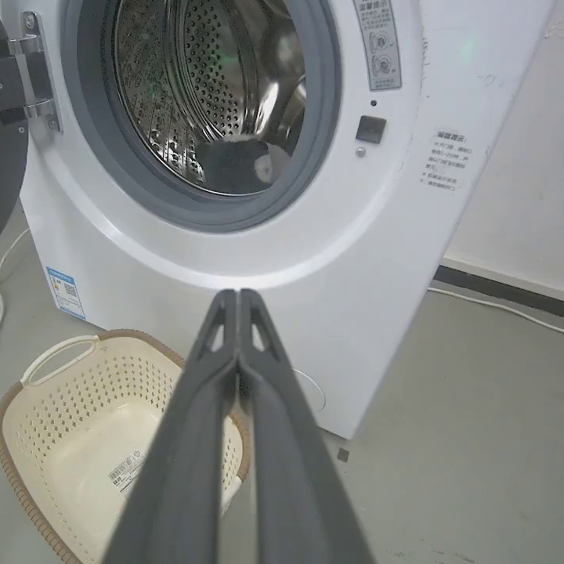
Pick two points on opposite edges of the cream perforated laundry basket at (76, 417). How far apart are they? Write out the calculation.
Real size ≈ 26.0 cm
Endpoints: (33, 522), (114, 330)
Size in pixels = √((114 − 33)² + (522 − 330)²) = 208 px
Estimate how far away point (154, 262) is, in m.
0.573
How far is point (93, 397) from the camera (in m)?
0.613
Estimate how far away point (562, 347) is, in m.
0.792
